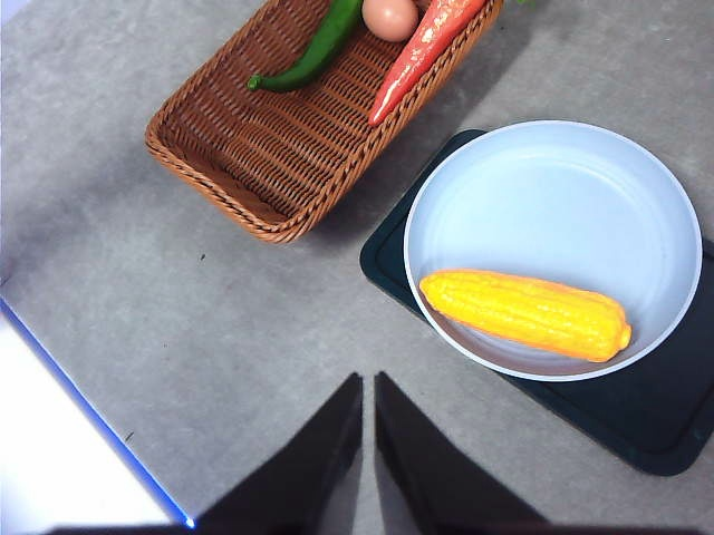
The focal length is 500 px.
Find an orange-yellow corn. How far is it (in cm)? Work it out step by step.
Location: (524, 314)
Opposite edges: (517, 341), (533, 277)
Span in the image = sqrt((533 - 517)**2 + (341 - 277)**2) = 66 px
True span ~ 4.4 cm
Depth = focal length * true span / span in the image = 500 * 4.4 / 66 = 33.3 cm
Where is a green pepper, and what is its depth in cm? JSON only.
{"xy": [318, 50], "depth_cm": 46.6}
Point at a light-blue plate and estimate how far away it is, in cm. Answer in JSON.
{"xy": [536, 188], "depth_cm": 40.1}
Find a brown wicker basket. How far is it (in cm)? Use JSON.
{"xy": [244, 144], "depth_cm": 47.9}
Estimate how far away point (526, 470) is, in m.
0.33
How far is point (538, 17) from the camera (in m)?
0.47
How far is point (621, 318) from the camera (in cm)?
31.5
